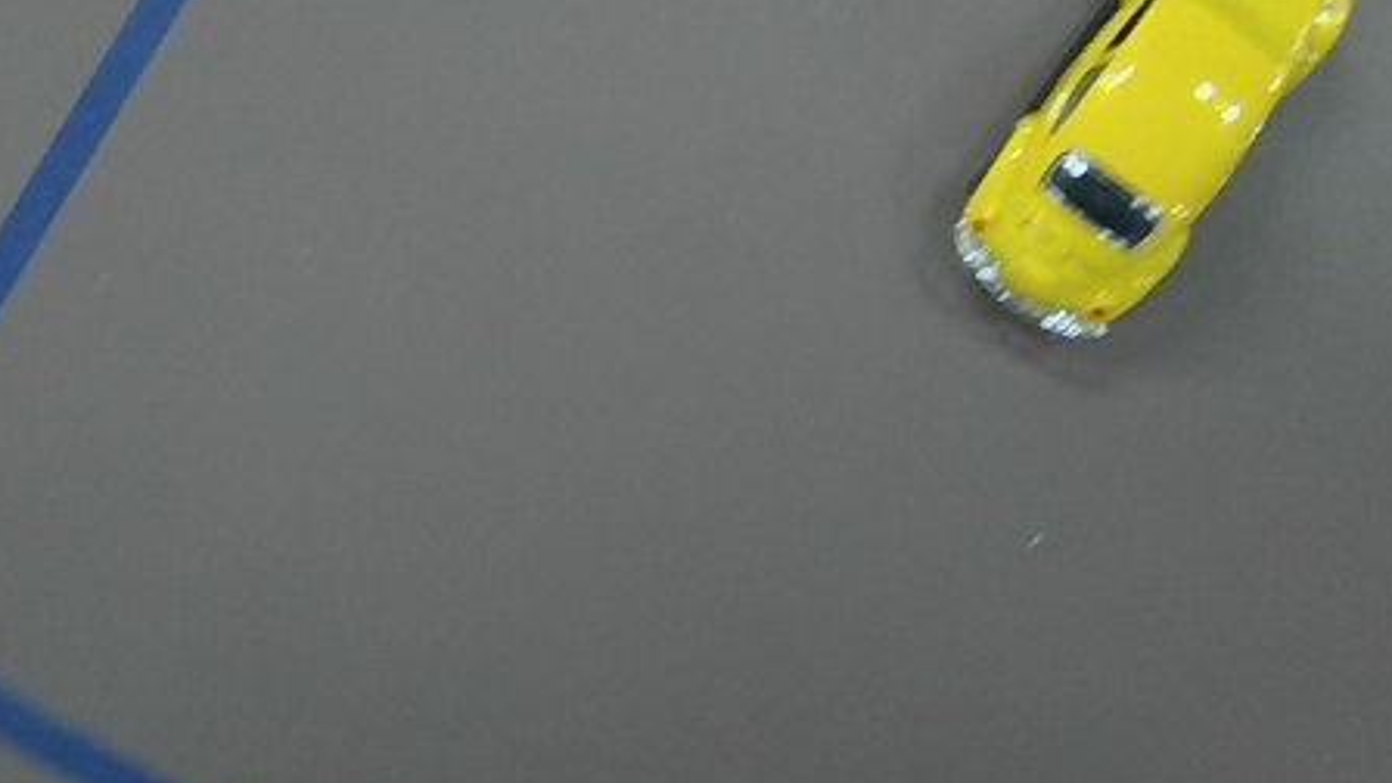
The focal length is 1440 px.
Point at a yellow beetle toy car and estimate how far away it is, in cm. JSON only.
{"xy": [1225, 10], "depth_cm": 31.0}
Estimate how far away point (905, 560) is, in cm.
31.6
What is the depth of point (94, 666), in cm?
31.7
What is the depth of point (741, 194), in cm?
32.9
